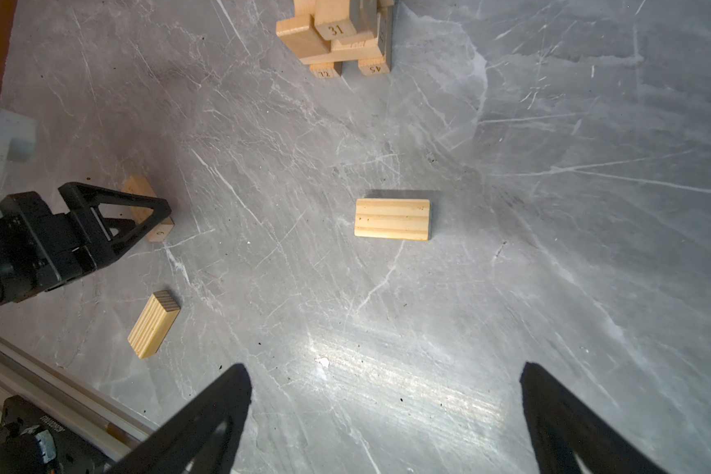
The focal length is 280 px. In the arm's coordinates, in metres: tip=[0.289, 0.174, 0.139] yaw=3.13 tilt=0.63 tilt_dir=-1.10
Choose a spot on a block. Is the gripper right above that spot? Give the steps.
Block: at (386, 218)
Where the gripper would land: (434, 303)
Offset right in the image ≈ -0.034 m
Offset up in the image ≈ 0.062 m
Image right, in the arm's axes = (cos(yaw), sin(yaw)) = (cos(3.13), sin(3.13)) = (-1.000, 0.012)
Image up, in the arm's axes = (-sin(yaw), cos(yaw)) = (-0.012, -1.000)
Move = offset right × image right + offset up × image up = -0.034 × (-1.000, 0.012) + 0.062 × (-0.012, -1.000) = (0.033, -0.062) m
New position = tip + move = (0.289, 0.174) + (0.033, -0.062) = (0.322, 0.112) m
Length of the move = √(0.033² + (-0.062)²) = 0.070 m
Lined up (within 0.02 m)? 0.070 ≥ 0.02, so no
